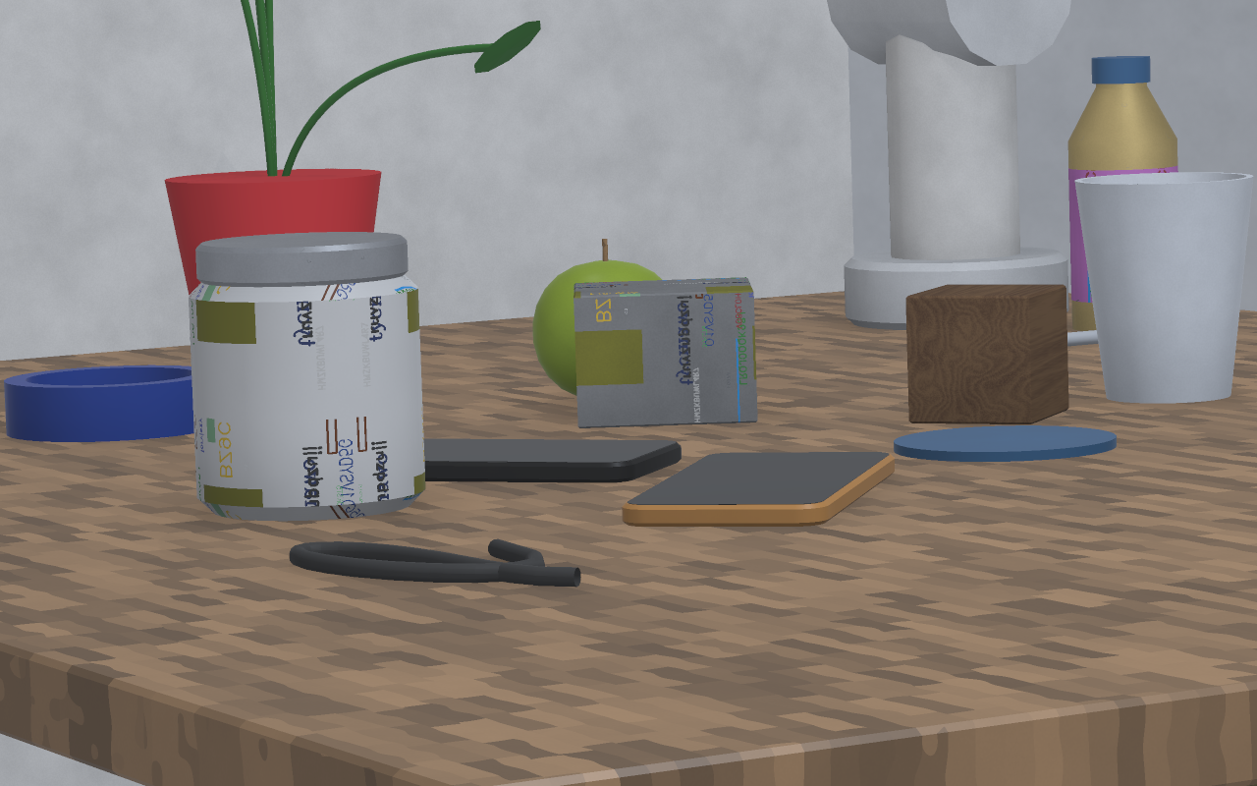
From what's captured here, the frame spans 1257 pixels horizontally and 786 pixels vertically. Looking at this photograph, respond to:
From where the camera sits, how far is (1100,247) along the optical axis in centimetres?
208.9

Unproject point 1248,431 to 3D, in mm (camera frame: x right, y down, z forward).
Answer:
(258, 16, 1971)

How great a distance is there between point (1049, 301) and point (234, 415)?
0.42 m

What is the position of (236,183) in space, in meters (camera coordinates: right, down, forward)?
(-0.191, -0.102, 2.308)

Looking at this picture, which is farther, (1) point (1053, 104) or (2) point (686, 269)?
(1) point (1053, 104)

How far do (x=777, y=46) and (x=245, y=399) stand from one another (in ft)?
3.62

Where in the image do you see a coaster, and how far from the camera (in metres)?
[1005, 443], 1.924 metres

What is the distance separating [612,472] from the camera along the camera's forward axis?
186.9 centimetres

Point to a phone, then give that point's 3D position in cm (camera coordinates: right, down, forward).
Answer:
(760, 489), at (4.9, 3.6, 176.9)

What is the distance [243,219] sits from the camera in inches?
91.05

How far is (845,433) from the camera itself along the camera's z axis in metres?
2.01

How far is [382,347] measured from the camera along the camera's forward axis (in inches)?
70.37

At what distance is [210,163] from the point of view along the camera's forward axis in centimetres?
266.1

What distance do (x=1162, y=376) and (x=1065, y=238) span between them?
3.56 metres

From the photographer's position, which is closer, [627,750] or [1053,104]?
[627,750]

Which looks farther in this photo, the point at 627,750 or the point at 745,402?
the point at 745,402

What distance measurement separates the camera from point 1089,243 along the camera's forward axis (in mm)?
2098

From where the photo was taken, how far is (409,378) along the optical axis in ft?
5.91

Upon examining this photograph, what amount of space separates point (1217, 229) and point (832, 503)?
400mm
